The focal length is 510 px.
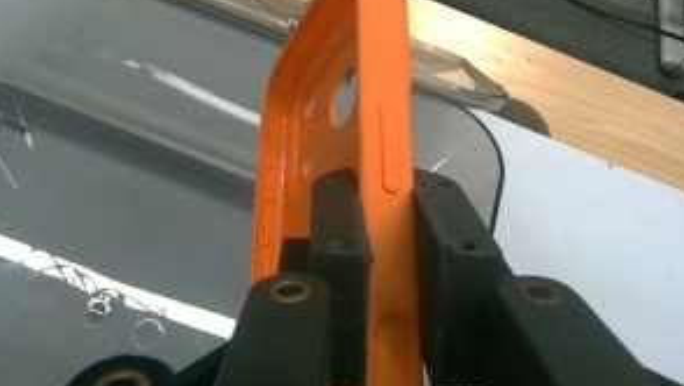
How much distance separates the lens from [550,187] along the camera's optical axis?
11.09 inches

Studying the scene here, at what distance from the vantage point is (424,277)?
0.279ft

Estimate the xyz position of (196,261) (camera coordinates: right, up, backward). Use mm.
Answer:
(-64, -30, -220)

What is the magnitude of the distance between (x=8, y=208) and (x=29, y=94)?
6.1 centimetres

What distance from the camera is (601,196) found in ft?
0.938

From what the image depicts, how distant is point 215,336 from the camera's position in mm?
208

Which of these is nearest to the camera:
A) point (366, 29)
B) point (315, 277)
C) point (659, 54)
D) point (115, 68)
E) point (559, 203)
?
point (315, 277)

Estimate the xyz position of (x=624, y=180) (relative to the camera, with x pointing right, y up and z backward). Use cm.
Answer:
(16.4, 0.8, -29.6)

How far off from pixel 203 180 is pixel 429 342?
179mm

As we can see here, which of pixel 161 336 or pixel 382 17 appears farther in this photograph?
pixel 161 336

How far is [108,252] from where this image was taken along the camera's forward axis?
0.702 feet

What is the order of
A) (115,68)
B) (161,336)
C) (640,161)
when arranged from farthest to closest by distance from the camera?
(640,161)
(115,68)
(161,336)

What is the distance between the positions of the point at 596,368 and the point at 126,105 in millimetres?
243

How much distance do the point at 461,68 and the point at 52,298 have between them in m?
0.239

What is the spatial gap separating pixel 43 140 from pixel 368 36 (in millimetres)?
187

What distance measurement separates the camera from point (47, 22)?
0.260 m

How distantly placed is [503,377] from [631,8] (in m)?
1.773

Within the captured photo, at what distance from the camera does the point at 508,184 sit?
0.276 m

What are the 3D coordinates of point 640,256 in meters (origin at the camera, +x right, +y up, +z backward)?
(0.160, -0.034, -0.273)

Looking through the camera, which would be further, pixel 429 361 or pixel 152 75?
pixel 152 75

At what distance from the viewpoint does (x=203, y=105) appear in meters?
0.258

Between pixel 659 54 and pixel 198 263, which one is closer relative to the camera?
pixel 198 263

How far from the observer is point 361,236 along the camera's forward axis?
0.080 metres
